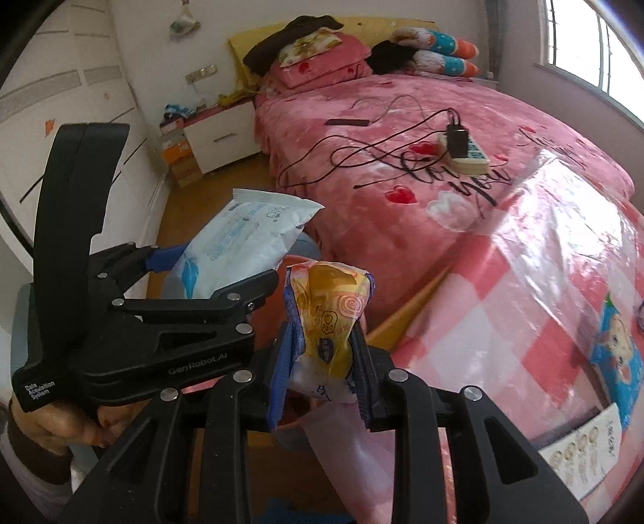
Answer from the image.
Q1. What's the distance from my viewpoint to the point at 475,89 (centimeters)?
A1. 112.9 centimeters.

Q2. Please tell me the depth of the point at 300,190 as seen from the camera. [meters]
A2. 0.670 meters.

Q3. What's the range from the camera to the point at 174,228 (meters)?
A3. 1.298 meters.

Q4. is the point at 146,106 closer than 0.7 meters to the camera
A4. No.

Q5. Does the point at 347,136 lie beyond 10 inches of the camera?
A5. Yes.

